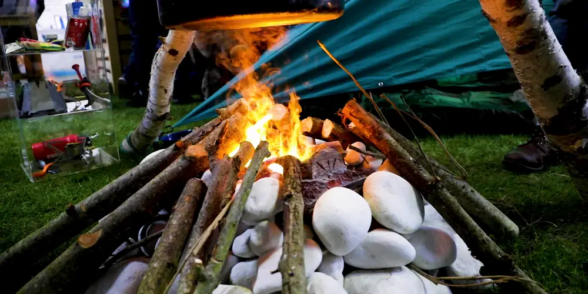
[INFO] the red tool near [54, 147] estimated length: 0.23 m
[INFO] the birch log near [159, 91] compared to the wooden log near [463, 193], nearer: the wooden log
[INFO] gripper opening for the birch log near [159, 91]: 0.09 m
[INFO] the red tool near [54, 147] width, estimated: 0.08 m
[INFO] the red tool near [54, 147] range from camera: 2.34 m
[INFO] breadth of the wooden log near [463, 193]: 0.05 m
